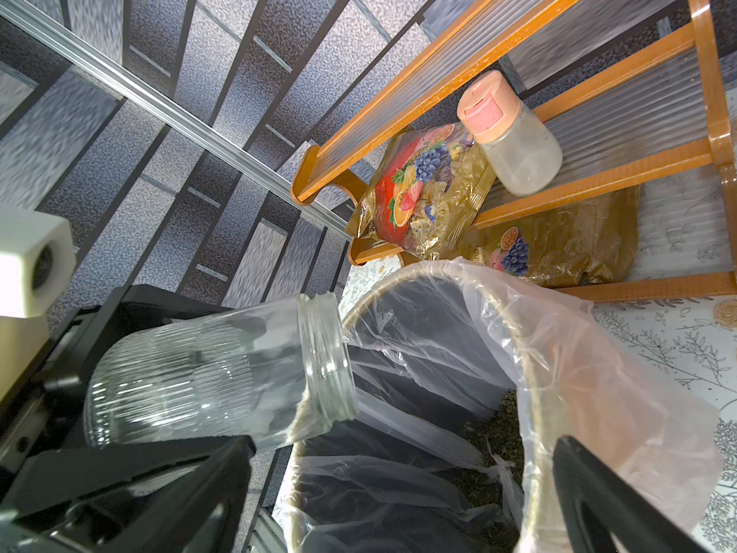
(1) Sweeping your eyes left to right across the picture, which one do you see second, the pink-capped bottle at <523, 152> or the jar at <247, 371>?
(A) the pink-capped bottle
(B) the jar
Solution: (A)
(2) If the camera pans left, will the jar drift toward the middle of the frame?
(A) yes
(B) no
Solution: (A)
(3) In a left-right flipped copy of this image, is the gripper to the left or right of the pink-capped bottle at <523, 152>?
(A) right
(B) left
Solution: (A)
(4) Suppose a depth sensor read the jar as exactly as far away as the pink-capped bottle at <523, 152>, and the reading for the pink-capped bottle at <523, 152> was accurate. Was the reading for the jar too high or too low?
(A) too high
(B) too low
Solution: (A)
